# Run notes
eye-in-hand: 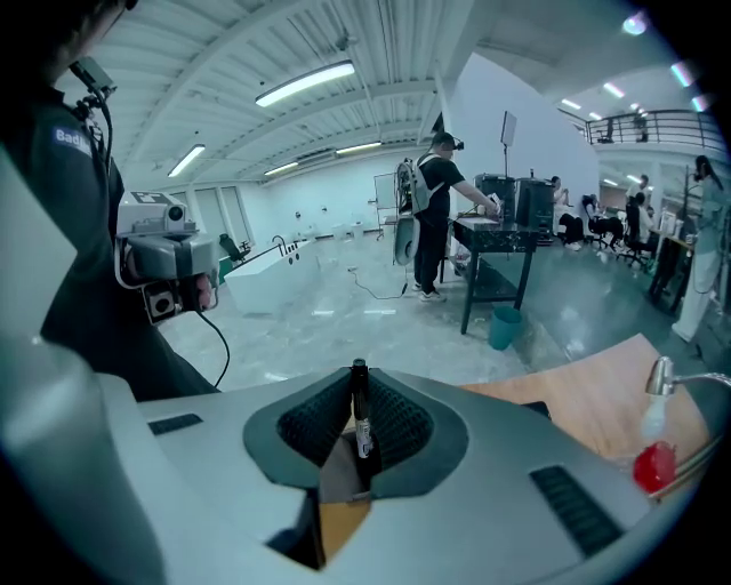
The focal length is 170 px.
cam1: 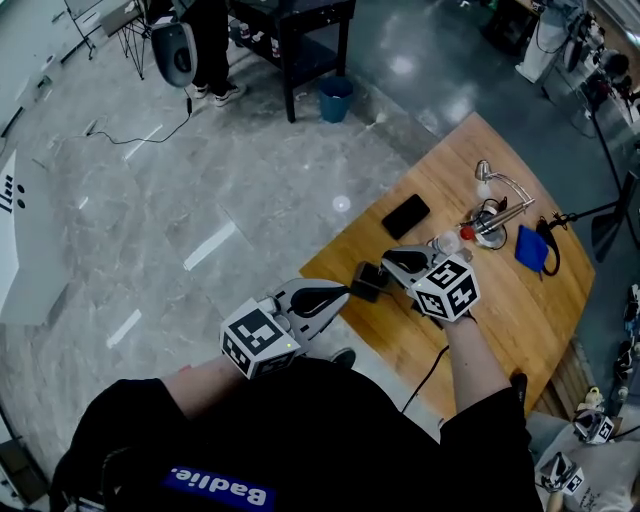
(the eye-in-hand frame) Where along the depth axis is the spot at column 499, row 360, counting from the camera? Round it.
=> 3 ft
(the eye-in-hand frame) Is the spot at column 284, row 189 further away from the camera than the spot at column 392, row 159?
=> yes
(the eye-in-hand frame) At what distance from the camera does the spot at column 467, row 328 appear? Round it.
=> 5 ft
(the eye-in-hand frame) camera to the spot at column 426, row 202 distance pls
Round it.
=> 4 ft
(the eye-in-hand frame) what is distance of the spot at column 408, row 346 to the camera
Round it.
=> 5 ft
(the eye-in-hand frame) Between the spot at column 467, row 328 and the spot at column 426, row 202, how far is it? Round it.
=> 4 ft
